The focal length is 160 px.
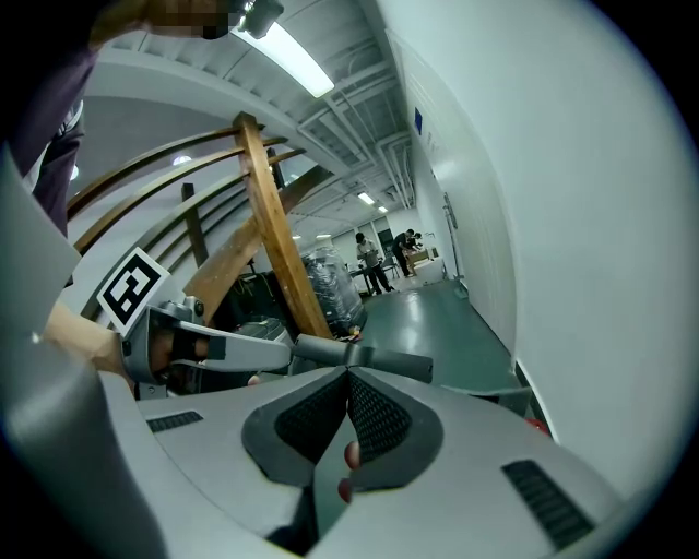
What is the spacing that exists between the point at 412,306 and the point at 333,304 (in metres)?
1.205

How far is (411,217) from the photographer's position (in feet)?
14.624

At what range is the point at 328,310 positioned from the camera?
5.861 feet

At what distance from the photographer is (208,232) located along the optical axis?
1782mm

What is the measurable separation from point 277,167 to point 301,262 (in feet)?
8.221

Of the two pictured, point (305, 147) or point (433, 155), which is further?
point (305, 147)

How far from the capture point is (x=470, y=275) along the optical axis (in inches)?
52.55

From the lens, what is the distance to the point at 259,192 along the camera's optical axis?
38.99 inches

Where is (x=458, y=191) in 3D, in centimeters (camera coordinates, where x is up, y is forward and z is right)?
(65.5, 98.3, 80.2)

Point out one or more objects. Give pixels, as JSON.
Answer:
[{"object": "dark floor nozzle", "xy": [393, 364]}]

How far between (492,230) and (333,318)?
63.19 inches

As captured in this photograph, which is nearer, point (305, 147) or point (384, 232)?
point (305, 147)

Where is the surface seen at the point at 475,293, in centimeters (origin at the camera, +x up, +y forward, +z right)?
(-11.0, 126.6, 115.0)

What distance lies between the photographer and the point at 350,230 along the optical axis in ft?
15.267

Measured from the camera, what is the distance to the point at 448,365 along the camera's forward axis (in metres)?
0.968

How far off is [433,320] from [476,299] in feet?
1.671

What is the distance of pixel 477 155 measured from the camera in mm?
536

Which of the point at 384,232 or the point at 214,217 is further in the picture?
the point at 384,232
